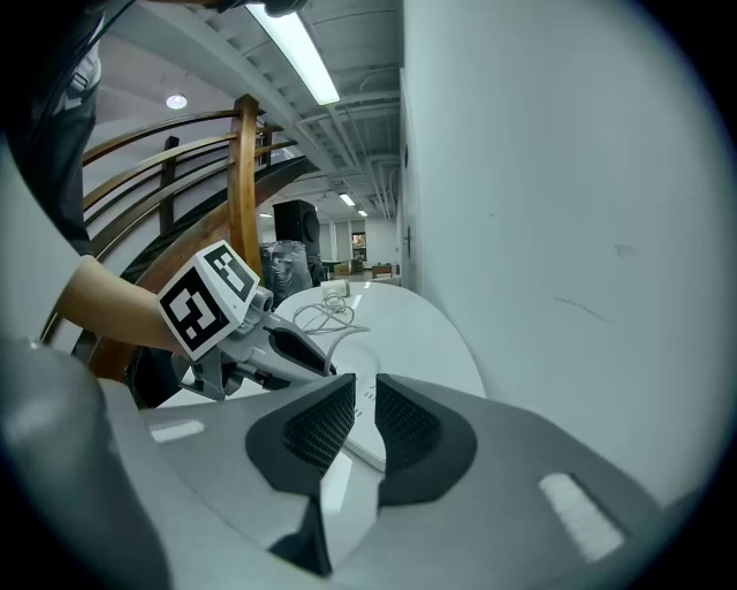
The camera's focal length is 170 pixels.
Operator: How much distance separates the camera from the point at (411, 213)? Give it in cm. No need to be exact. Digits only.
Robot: 130
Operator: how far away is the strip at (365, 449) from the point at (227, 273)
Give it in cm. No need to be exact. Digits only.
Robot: 21
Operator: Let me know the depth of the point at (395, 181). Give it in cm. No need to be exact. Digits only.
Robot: 283
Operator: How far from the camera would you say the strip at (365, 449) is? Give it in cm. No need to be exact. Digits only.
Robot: 14
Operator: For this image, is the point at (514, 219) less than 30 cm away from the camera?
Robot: Yes.
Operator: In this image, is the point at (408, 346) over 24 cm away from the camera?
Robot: Yes.
